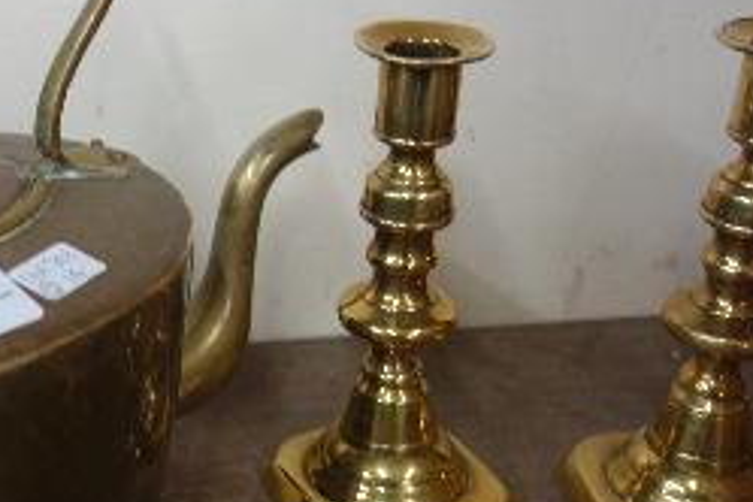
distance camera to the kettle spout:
49.1 cm
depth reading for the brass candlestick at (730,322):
49.5 cm
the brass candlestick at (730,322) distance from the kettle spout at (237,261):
15.9 cm
